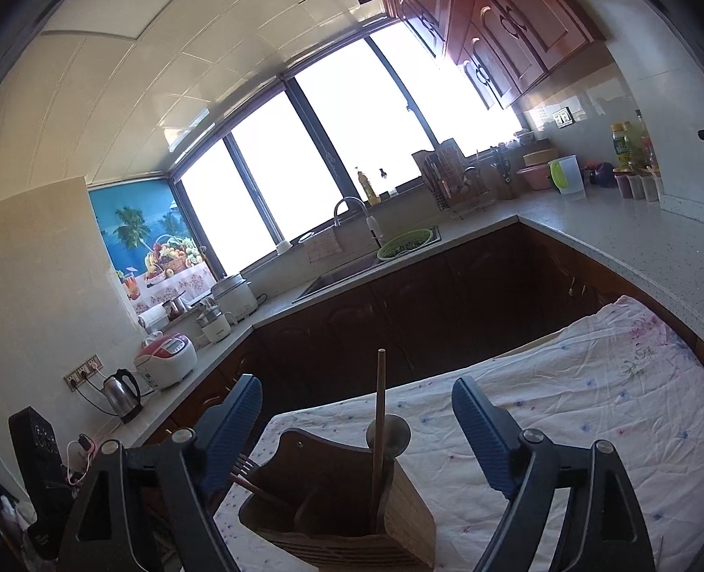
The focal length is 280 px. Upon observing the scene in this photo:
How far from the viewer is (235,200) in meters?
2.08

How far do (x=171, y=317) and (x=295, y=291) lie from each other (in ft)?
2.86

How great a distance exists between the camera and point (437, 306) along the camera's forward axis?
3.945ft

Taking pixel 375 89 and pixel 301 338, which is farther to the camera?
pixel 375 89

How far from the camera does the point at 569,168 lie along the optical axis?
733 millimetres

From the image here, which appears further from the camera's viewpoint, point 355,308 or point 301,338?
point 301,338

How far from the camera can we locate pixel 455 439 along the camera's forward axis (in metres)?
0.31

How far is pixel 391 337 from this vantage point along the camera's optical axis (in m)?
1.31

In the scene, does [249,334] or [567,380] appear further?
[249,334]

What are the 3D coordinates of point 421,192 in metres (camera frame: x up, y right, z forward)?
(0.547, 0.402, 1.548)

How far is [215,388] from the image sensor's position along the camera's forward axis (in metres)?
1.11

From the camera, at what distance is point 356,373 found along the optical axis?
4.730 feet

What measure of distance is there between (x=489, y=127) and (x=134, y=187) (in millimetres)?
2627

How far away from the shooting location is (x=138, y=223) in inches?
65.04

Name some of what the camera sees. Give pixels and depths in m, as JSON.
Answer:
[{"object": "round spoon bowl", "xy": [396, 432], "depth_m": 0.195}, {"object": "utensil holder", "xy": [340, 505], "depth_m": 0.183}]

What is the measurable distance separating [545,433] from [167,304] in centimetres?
199.2

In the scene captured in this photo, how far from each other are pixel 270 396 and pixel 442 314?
3.231 ft

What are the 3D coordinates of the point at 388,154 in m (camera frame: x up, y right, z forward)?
(0.863, 0.236, 1.697)
